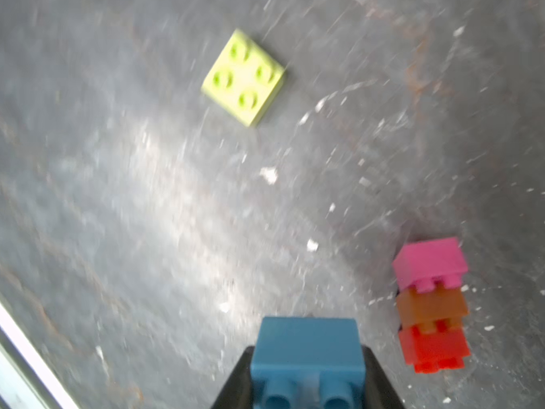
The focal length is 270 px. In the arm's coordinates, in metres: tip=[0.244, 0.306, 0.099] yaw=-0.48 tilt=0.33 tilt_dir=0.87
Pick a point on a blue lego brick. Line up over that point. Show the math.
Blue lego brick: pixel (308, 368)
Going straight down, the gripper lands at: (313, 359)
Gap right in the image: about -0.003 m
Gap up in the image: about 0.011 m, ignoring height (the point only appears below the landing spot because of the viewpoint)
Image right, in the arm's axes = (cos(yaw), sin(yaw)) = (cos(-0.48), sin(-0.48)) = (0.887, -0.462)
Image up, in the arm's axes = (-sin(yaw), cos(yaw)) = (0.462, 0.887)
Move = gap right * image right + gap up * image up = -0.003 * (0.887, -0.462) + 0.011 * (0.462, 0.887) = (0.002, 0.011) m
Target = tip + move = (0.244, 0.306) + (0.002, 0.011) = (0.246, 0.317) m
Distance to move = sqrt(0.002^2 + 0.011^2) = 0.011 m
Lined up before the move (within 0.02 m)? 0.011 < 0.02, so yes
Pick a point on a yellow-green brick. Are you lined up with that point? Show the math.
Yellow-green brick: pixel (244, 79)
Going straight down, the gripper lands at: (313, 359)
Gap right in the image: about -0.033 m
Gap up in the image: about 0.105 m
Image right, in the arm's axes = (cos(yaw), sin(yaw)) = (cos(-0.48), sin(-0.48)) = (0.887, -0.462)
Image up, in the arm's axes = (-sin(yaw), cos(yaw)) = (0.462, 0.887)
Move = gap right * image right + gap up * image up = -0.033 * (0.887, -0.462) + 0.105 * (0.462, 0.887) = (0.019, 0.108) m
Target = tip + move = (0.244, 0.306) + (0.019, 0.108) = (0.263, 0.414) m
Distance to move = sqrt(0.019^2 + 0.108^2) = 0.110 m
Lined up (within 0.02 m)? 0.110 >= 0.02, so no
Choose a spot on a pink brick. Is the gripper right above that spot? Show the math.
Pink brick: pixel (432, 261)
Going straight down, the gripper lands at: (313, 359)
Gap right in the image: about 0.072 m
Gap up in the image: about 0.011 m
Image right, in the arm's axes = (cos(yaw), sin(yaw)) = (cos(-0.48), sin(-0.48)) = (0.887, -0.462)
Image up, in the arm's axes = (-sin(yaw), cos(yaw)) = (0.462, 0.887)
Move = gap right * image right + gap up * image up = 0.072 * (0.887, -0.462) + 0.011 * (0.462, 0.887) = (0.069, -0.024) m
Target = tip + move = (0.244, 0.306) + (0.069, -0.024) = (0.313, 0.282) m
Distance to move = sqrt(0.069^2 + (-0.024)^2) = 0.073 m
Lined up (within 0.02 m)? 0.073 >= 0.02, so no
